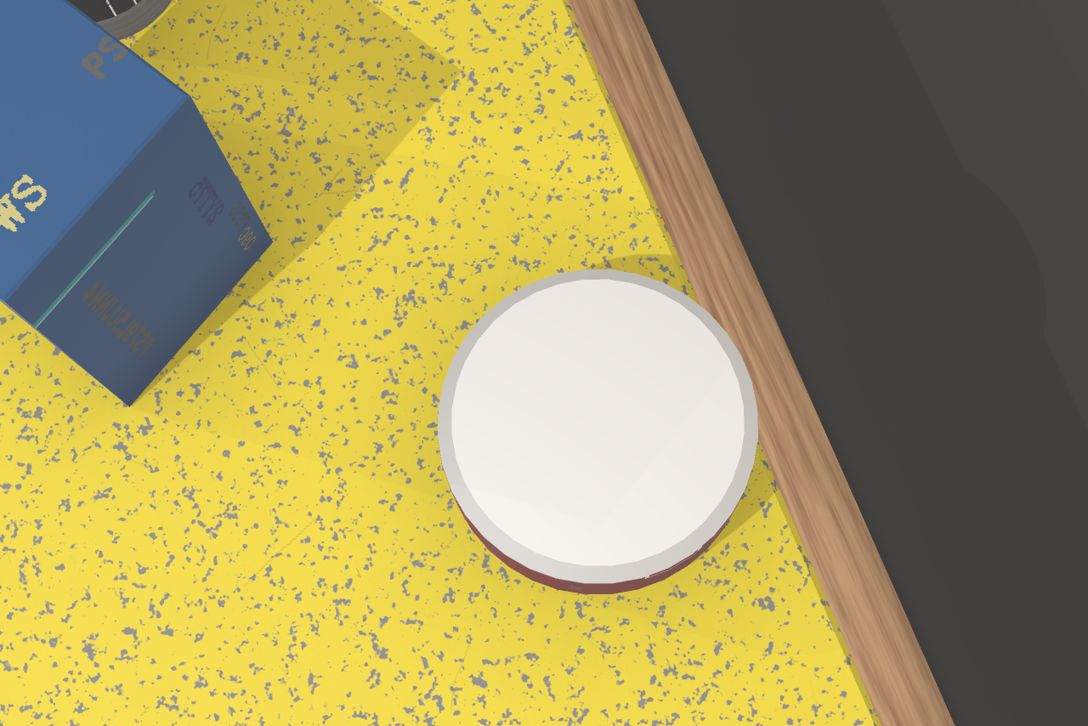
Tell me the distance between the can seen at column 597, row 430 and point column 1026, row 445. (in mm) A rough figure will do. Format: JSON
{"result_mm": 480}
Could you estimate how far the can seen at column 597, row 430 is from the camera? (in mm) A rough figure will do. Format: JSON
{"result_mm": 464}
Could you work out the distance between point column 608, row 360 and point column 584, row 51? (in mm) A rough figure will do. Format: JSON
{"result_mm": 109}
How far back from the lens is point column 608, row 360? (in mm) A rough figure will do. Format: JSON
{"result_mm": 469}
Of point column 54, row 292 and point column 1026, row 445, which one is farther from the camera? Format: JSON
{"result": "point column 1026, row 445"}
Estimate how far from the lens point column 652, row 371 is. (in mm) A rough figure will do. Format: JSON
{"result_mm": 468}
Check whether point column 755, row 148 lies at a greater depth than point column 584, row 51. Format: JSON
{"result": true}
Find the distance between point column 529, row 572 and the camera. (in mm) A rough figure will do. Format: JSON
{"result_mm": 470}
